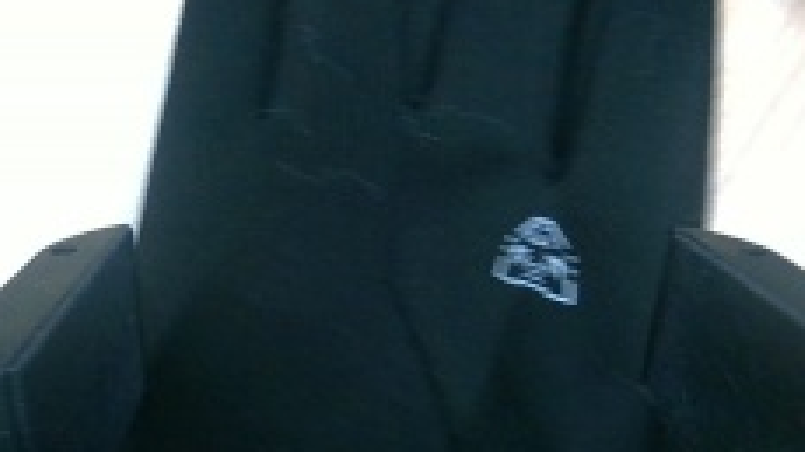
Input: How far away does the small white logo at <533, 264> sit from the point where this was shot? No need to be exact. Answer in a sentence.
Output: The small white logo at <533, 264> has a depth from the camera of 0.15 m.
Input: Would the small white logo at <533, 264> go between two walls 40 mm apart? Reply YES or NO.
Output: YES
